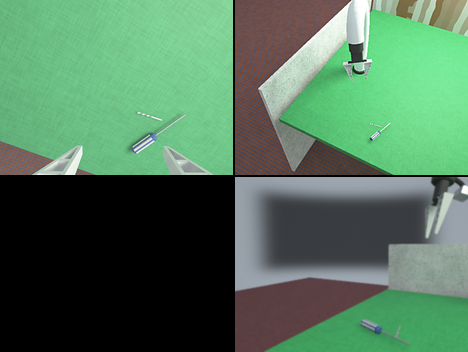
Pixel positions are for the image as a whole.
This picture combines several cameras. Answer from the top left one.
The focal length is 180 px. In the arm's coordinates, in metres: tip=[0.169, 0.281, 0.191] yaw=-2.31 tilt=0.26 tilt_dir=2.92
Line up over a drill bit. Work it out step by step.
Drill bit: at (150, 116)
Spot straight below the gripper: (105, 70)
Offset right in the picture ≈ 0.100 m
Offset up in the picture ≈ -0.111 m
Picture right, in the arm's axes = (cos(yaw), sin(yaw)) = (cos(-2.31), sin(-2.31)) = (-0.674, -0.739)
Picture up, in the arm's axes = (-sin(yaw), cos(yaw)) = (0.739, -0.674)
Move = offset right * picture right + offset up * picture up = 0.100 * (-0.674, -0.739) + (-0.111) * (0.739, -0.674) = (-0.149, 0.001) m
Goal = tip + move = (0.169, 0.281) + (-0.149, 0.001) = (0.020, 0.282) m
Length of the move = sqrt((-0.149)^2 + 0.001^2) = 0.149 m
Lined up to begin with (within 0.02 m)? 0.149 >= 0.02, so no
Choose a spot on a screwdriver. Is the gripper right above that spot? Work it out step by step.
Screwdriver: at (150, 139)
Spot straight below the gripper: (105, 70)
Offset right in the picture ≈ 0.097 m
Offset up in the picture ≈ -0.161 m
Picture right, in the arm's axes = (cos(yaw), sin(yaw)) = (cos(-2.31), sin(-2.31)) = (-0.674, -0.739)
Picture up, in the arm's axes = (-sin(yaw), cos(yaw)) = (0.739, -0.674)
Move = offset right * picture right + offset up * picture up = 0.097 * (-0.674, -0.739) + (-0.161) * (0.739, -0.674) = (-0.184, 0.037) m
Goal = tip + move = (0.169, 0.281) + (-0.184, 0.037) = (-0.015, 0.318) m
Length of the move = sqrt((-0.184)^2 + 0.037^2) = 0.188 m
Lined up (within 0.02 m)? 0.188 >= 0.02, so no
